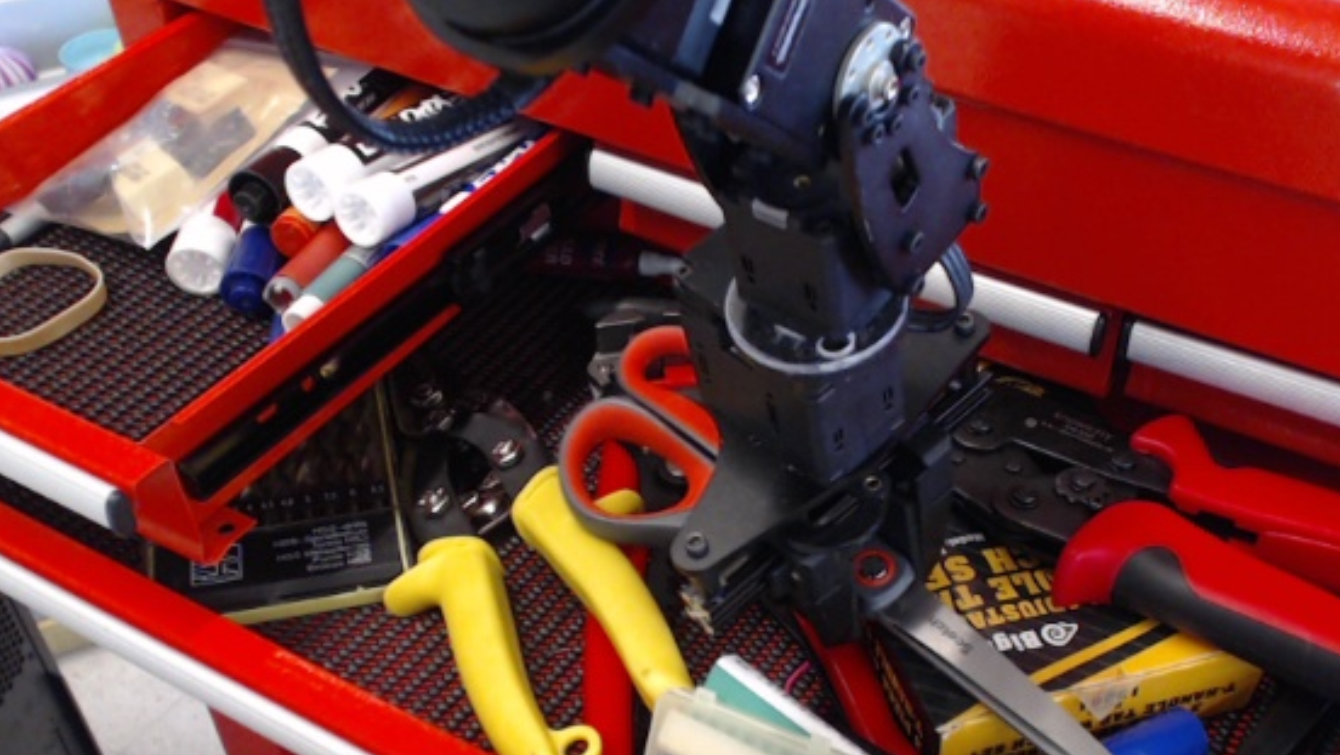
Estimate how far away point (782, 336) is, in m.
0.311
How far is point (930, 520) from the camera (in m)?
0.384
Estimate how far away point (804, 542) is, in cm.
35.3
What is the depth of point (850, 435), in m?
0.335
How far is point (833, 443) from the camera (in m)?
0.332
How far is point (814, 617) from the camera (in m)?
0.368
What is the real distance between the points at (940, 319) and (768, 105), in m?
0.143
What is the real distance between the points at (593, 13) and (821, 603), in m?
0.194
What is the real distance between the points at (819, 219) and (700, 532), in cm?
8.7
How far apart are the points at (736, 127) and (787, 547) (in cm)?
13.6
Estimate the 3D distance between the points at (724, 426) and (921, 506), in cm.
5.6
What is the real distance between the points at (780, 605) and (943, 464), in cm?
6.2
